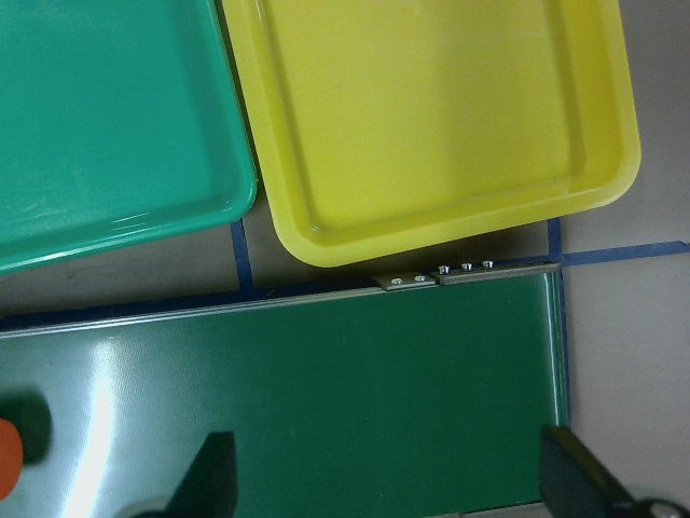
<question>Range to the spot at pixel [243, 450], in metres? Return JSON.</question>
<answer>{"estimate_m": 0.311}</answer>
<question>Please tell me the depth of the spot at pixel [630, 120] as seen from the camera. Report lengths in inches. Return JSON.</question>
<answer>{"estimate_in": 13.6}</answer>
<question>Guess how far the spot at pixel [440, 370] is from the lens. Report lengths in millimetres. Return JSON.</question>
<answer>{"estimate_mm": 316}</answer>
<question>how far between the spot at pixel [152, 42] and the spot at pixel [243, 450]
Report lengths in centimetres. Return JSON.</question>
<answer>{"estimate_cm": 27.9}</answer>
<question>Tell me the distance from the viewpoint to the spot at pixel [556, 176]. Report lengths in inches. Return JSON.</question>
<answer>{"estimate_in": 14.8}</answer>
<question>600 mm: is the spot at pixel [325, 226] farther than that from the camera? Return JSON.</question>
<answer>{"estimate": false}</answer>
